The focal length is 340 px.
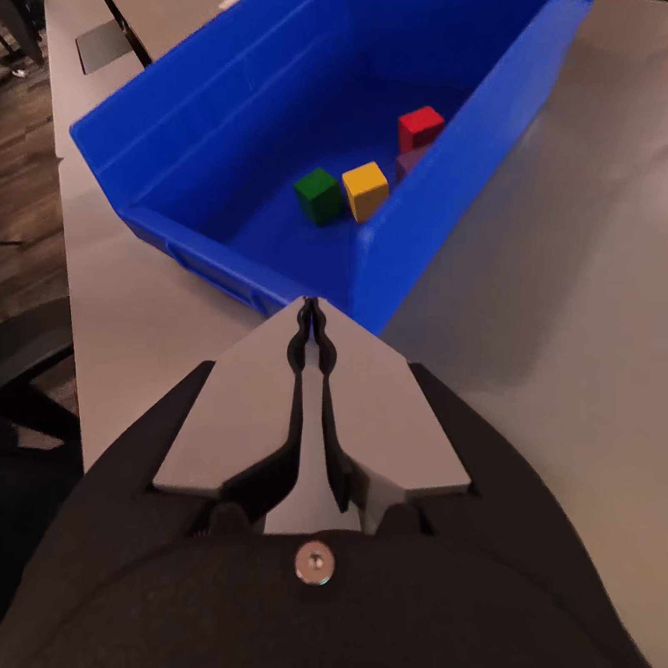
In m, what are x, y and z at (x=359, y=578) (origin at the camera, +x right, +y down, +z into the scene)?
(0.003, 0.035, 0.048)

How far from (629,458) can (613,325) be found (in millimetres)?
66

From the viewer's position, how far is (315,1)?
0.912 feet

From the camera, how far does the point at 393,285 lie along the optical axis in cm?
17.4

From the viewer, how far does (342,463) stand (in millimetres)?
71

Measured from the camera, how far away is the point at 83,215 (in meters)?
0.328

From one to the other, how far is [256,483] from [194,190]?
26.3 centimetres

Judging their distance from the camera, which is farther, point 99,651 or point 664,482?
point 664,482

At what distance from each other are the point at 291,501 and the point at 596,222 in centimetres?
24.0

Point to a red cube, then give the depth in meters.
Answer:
[419,128], 0.246 meters

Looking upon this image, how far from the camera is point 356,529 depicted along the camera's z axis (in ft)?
0.514

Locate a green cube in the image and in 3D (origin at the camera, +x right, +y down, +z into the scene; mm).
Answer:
(319, 196), at (-12, -98, 237)

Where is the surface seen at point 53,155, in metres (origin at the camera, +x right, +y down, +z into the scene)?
(-1.939, -1.227, 2.169)

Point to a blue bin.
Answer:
(402, 269)

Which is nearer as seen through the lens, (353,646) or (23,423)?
(353,646)

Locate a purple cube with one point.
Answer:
(409,163)

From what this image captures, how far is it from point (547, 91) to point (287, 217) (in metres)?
0.213

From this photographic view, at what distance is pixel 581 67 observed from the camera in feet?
0.959

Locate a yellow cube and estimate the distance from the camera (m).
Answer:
[365,189], 0.228 m

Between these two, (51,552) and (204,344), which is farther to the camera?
(204,344)

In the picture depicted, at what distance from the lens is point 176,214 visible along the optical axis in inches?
10.14

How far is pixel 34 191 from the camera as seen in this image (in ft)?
6.531
